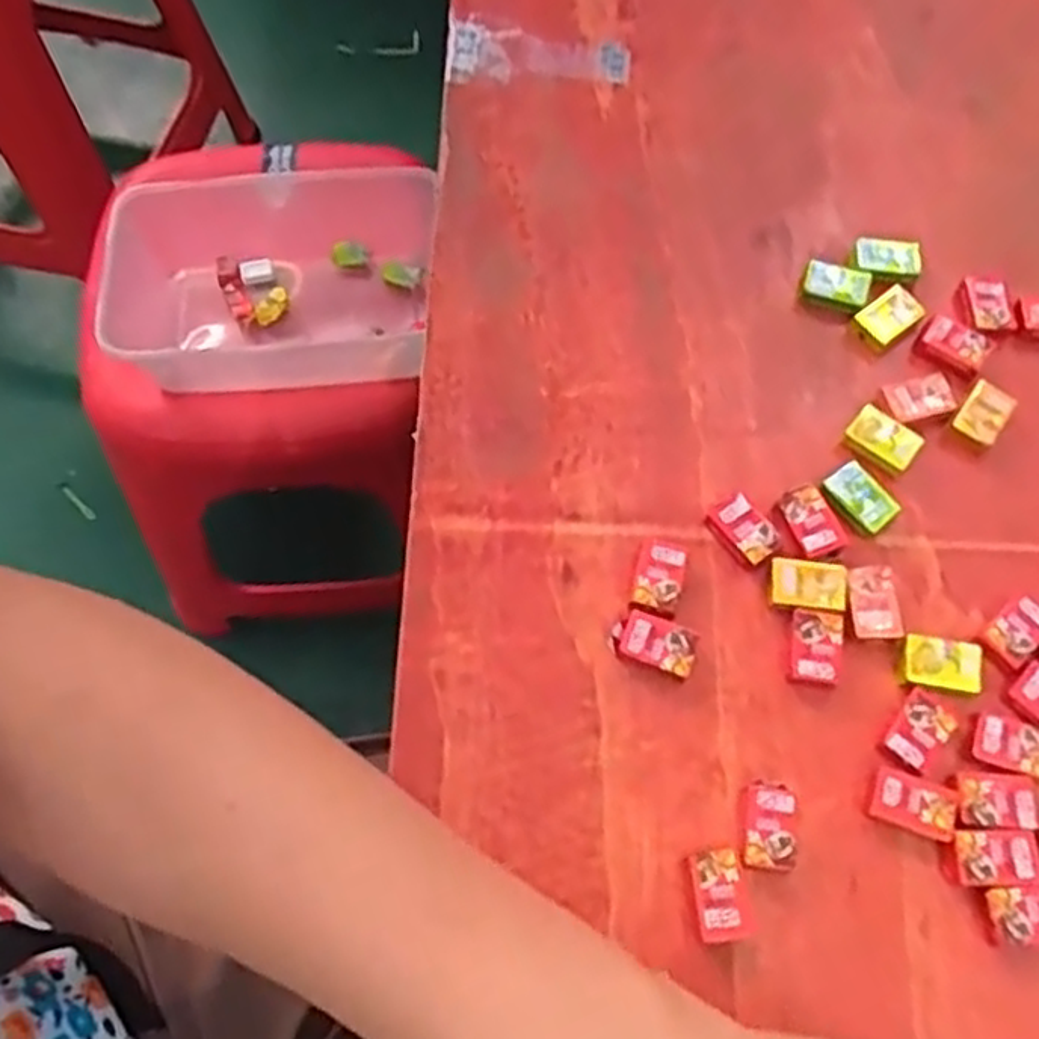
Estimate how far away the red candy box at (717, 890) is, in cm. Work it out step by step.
Endpoints: (710, 848), (726, 943)
Real span ≈ 3.0 cm
Apparent span = √((726 − 710)² + (943 − 848)²) = 96 px
Focal length ≈ 970 px
Distance from the camera = focal length × real span ÷ apparent span = 970 × 3.0 ÷ 96 = 30.3 cm
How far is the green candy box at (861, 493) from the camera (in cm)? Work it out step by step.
Endpoints: (833, 471), (887, 526)
Real span ≈ 2.8 cm
Apparent span = √((887 − 833)² + (526 − 471)²) = 77 px
Distance from the camera = focal length × real span ÷ apparent span = 970 × 2.8 ÷ 77 = 35.3 cm
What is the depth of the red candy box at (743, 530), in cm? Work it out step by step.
Endpoints: (718, 503), (772, 556)
Real span ≈ 2.7 cm
Apparent span = √((772 − 718)² + (556 − 503)²) = 76 px
Distance from the camera = focal length × real span ÷ apparent span = 970 × 2.7 ÷ 76 = 34.5 cm
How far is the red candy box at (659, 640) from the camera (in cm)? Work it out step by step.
Endpoints: (614, 626), (695, 658)
Real span ≈ 3.0 cm
Apparent span = √((695 − 614)² + (658 − 626)²) = 87 px
Distance from the camera = focal length × real span ÷ apparent span = 970 × 3.0 ÷ 87 = 33.4 cm
